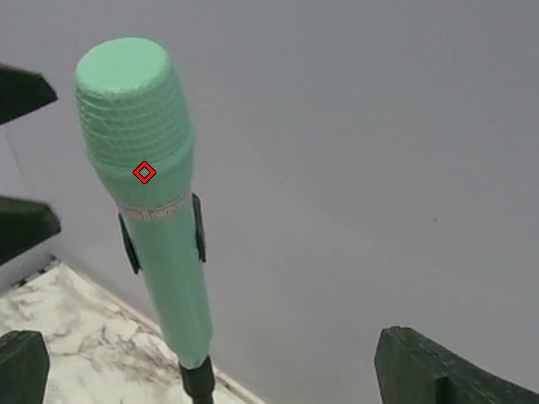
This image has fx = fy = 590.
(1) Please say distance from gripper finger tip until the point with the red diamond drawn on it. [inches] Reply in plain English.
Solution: About 4.1 in from the point with the red diamond drawn on it.
